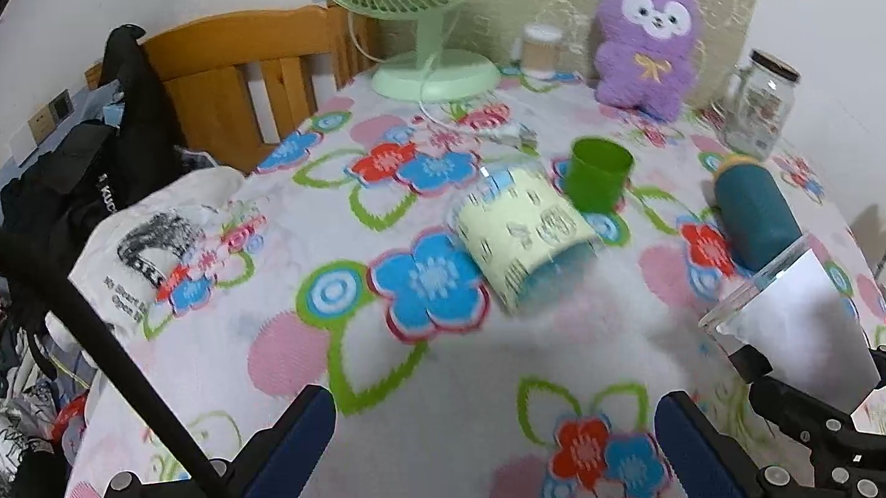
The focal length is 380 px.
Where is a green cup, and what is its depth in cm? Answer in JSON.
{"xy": [599, 175], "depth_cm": 27.2}
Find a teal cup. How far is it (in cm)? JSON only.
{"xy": [755, 212], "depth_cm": 25.8}
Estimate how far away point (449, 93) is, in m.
0.423
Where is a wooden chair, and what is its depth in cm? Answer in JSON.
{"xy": [240, 75], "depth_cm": 54.8}
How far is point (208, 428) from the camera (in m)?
0.166
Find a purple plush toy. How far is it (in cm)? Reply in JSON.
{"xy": [652, 37], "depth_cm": 37.4}
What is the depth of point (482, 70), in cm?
44.9
